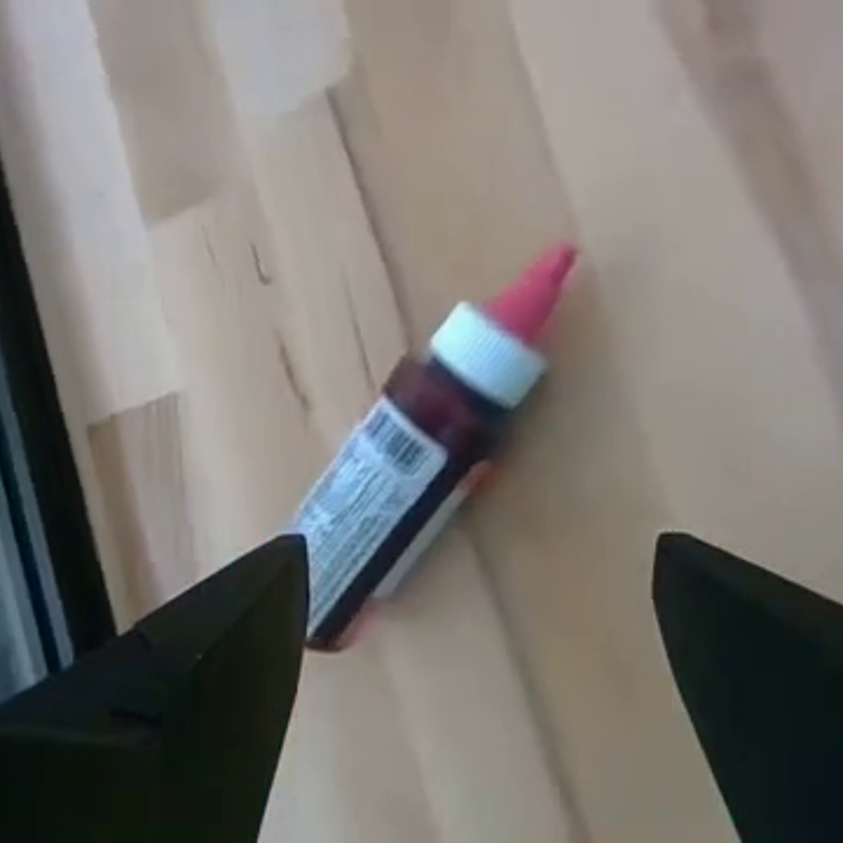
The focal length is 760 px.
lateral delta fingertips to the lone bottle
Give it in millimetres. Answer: left 11 millimeters
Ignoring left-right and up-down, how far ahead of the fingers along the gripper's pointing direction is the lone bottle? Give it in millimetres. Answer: 74 millimeters
